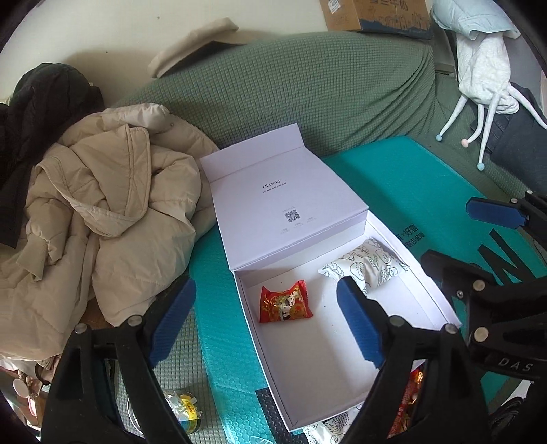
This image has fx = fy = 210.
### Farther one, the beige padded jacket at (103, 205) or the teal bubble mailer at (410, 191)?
The teal bubble mailer is further.

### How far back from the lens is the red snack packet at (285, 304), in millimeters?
The depth is 250 mm.

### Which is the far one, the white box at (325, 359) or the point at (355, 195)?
The point at (355, 195) is farther.

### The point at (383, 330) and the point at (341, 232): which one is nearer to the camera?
The closer one is the point at (383, 330).

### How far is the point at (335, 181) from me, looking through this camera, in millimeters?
Depth: 341 mm.

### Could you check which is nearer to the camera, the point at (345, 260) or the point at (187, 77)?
That would be the point at (345, 260).

